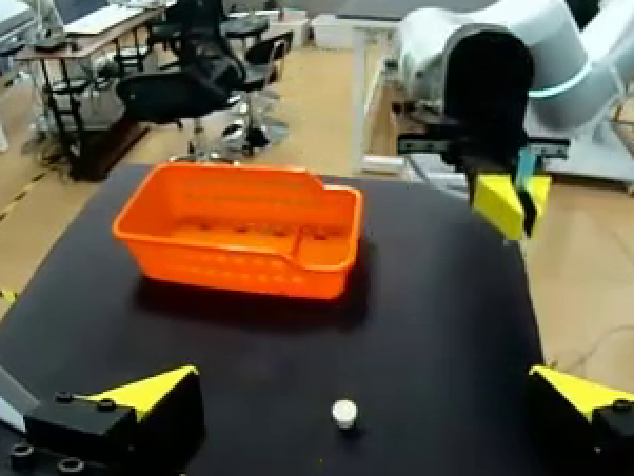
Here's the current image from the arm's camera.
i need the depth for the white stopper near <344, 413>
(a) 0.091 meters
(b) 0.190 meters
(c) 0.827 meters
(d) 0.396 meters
d
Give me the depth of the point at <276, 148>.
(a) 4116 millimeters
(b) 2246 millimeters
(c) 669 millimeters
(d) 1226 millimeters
b
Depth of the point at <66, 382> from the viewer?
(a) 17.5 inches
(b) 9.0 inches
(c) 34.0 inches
a
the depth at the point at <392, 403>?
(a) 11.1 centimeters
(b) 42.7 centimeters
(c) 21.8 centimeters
b
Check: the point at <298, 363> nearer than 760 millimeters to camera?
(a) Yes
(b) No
a
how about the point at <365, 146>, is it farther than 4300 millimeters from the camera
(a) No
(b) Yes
a
